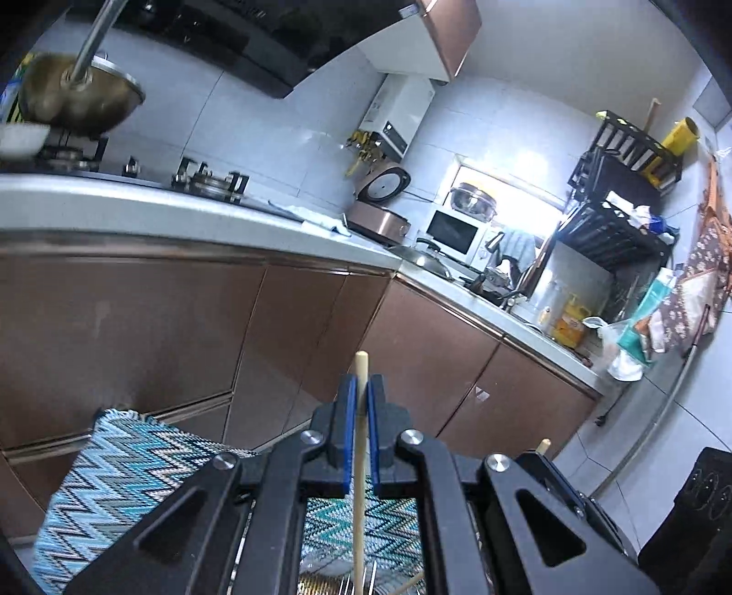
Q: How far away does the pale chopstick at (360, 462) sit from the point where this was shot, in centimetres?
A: 11.7 cm
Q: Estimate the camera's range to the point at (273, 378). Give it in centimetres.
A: 69.5 cm
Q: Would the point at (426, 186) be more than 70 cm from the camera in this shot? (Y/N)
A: Y
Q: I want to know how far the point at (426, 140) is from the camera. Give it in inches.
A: 56.8 in
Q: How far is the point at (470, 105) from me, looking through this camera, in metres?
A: 1.302 m
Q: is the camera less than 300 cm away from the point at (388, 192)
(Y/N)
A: Y
